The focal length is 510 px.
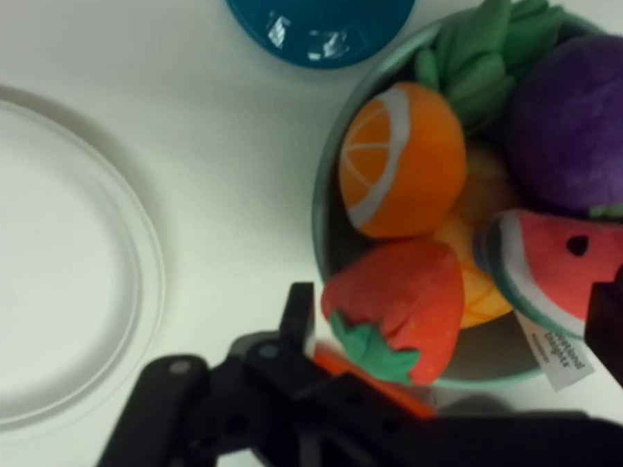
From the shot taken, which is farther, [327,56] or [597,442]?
[327,56]

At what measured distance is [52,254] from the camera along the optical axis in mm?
264

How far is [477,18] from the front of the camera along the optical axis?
0.190m

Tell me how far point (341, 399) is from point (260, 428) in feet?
0.115

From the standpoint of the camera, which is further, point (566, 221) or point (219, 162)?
point (219, 162)

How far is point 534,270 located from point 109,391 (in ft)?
0.768

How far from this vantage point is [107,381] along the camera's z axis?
28.5 cm

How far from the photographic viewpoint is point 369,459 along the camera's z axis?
0.080 m

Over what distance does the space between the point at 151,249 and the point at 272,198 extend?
0.067 meters

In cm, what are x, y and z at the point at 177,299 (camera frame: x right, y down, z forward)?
(-7.2, 3.6, 28.2)

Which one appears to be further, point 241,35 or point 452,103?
point 241,35

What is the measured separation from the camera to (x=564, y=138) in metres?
0.174

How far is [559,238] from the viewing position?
168 millimetres

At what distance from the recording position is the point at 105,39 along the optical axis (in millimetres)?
247

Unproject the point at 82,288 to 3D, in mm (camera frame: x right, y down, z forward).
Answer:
(-117, 28, 270)

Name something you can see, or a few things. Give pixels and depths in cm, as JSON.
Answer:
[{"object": "yellow-orange pineapple", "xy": [480, 299], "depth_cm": 20.3}, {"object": "white plate", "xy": [12, 248], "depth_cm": 26.1}, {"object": "purple plum", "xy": [601, 121], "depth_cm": 16.7}, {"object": "red strawberry", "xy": [401, 297], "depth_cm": 16.5}]

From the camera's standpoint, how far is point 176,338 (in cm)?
28.7

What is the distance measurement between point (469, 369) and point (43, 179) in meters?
0.220
